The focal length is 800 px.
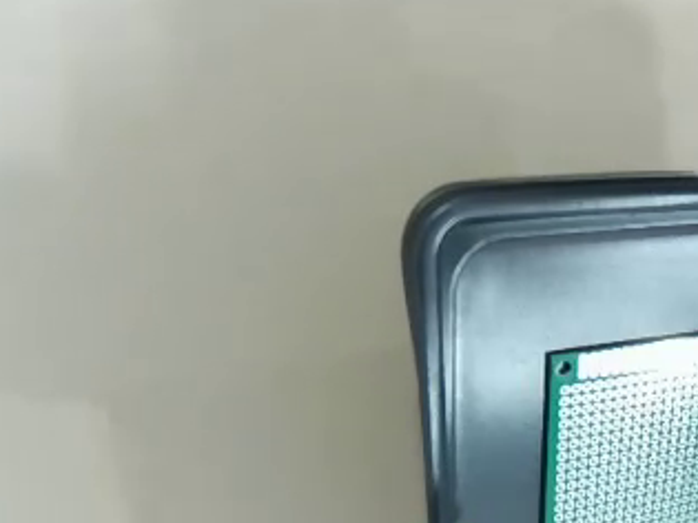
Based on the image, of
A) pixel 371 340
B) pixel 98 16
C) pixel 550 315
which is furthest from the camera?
pixel 371 340

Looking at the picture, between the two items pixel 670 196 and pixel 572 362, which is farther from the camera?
pixel 572 362

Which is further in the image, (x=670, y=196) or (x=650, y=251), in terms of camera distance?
(x=650, y=251)

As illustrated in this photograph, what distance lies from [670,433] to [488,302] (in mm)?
49

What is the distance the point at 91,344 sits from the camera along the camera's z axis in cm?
19.2

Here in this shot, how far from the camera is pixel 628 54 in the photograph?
195 mm

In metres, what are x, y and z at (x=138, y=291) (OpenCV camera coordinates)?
(-0.052, 0.007, 0.191)

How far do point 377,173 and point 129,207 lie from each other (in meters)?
0.060

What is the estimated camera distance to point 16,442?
0.194 m

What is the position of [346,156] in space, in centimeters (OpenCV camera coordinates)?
(-0.1, -2.5, 19.2)

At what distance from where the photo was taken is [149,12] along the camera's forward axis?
0.586ft

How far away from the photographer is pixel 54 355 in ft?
0.627

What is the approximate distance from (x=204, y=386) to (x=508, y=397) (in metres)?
0.088

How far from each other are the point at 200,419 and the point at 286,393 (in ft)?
0.077

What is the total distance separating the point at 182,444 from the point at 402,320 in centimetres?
6.5

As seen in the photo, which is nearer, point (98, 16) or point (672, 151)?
point (98, 16)

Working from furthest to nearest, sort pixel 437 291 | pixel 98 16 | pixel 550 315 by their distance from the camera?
pixel 98 16 → pixel 550 315 → pixel 437 291

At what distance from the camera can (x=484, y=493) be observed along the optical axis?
0.145 meters

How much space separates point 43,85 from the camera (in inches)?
7.02

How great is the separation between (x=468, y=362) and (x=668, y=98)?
0.357 feet

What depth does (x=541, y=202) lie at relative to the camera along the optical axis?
10.7 centimetres

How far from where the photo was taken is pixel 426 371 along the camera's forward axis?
110 millimetres

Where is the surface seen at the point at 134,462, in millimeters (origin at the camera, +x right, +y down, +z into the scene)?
(-57, 51, 199)
